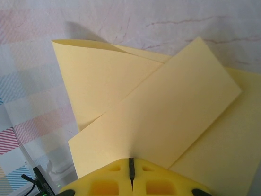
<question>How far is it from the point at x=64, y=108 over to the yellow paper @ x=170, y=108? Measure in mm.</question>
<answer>roughly 105 mm</answer>
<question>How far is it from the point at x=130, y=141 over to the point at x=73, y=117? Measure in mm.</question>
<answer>roughly 71 mm</answer>
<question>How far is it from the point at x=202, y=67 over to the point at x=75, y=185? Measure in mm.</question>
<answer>roughly 58 mm</answer>
